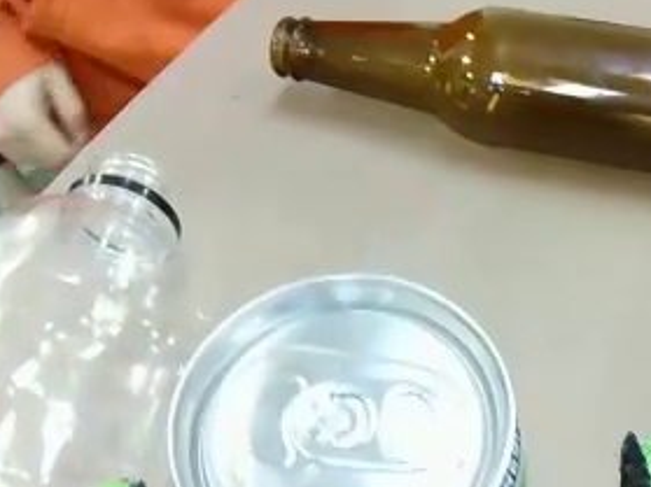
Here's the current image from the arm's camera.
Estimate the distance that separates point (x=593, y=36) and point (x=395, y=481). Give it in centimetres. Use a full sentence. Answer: The distance from point (x=593, y=36) to point (x=395, y=481) is 22.4 centimetres.
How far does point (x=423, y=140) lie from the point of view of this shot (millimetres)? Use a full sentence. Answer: Point (x=423, y=140) lies at roughly 338 millimetres from the camera.
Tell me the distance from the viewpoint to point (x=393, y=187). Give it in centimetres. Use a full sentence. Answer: The camera sees point (x=393, y=187) at a depth of 32.5 centimetres.
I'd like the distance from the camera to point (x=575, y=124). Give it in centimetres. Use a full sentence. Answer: The distance between the lens and point (x=575, y=124) is 29.5 centimetres.
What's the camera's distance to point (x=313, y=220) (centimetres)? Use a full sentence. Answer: Looking through the camera, point (x=313, y=220) is about 32.0 centimetres away.
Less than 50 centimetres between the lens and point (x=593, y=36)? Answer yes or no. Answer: yes
